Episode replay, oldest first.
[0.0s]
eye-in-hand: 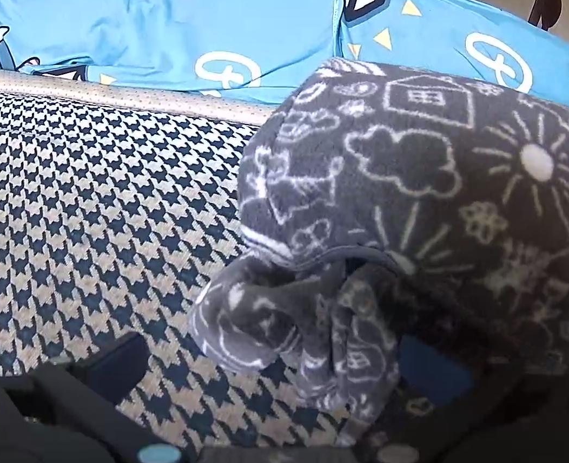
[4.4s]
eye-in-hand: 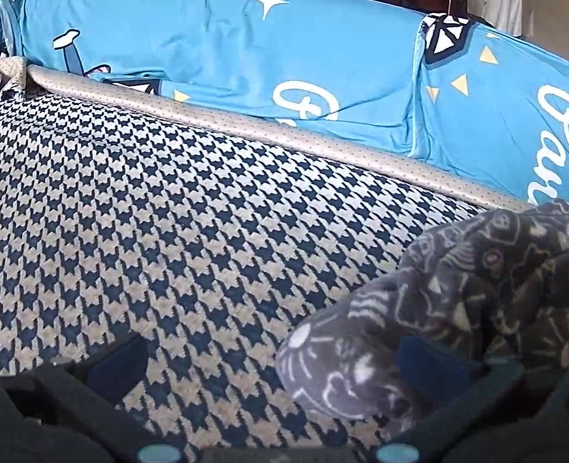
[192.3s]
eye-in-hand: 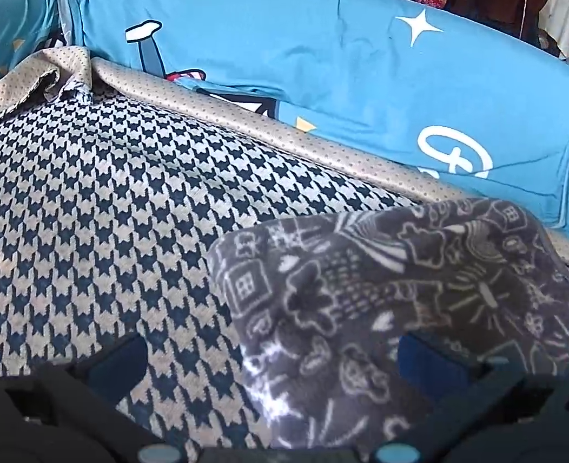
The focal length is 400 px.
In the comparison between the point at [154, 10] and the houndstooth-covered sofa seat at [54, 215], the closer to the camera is the houndstooth-covered sofa seat at [54, 215].
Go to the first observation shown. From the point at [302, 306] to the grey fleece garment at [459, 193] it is 6.8 centimeters.
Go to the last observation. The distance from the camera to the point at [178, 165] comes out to 36.6 centimeters.
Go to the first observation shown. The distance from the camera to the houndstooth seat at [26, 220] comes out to 28.1 centimeters.
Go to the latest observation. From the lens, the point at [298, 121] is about 40.9 centimeters away.
